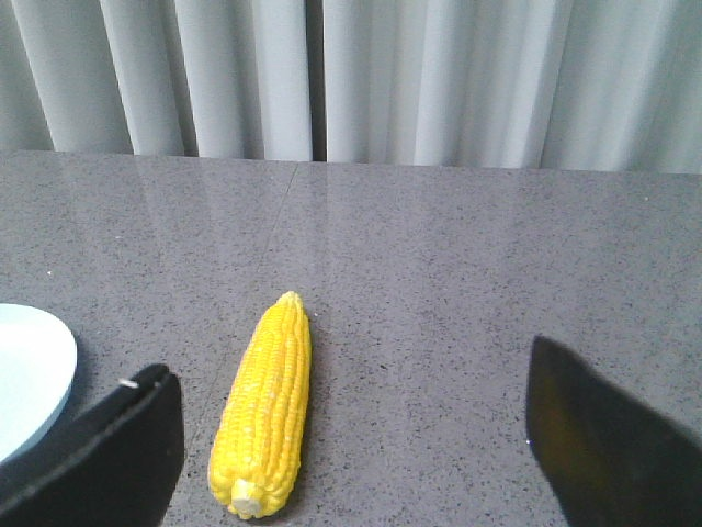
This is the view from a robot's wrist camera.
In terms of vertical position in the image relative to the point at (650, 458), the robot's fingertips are further up.
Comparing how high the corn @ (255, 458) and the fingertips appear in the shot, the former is lower.
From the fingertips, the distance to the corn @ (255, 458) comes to 20.1 centimeters.
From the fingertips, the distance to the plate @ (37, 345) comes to 38.8 centimeters.
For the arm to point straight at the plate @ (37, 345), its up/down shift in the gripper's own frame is 14.3 centimeters down.
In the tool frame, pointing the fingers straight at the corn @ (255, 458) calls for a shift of 5.4 centimeters left and 13.7 centimeters down.
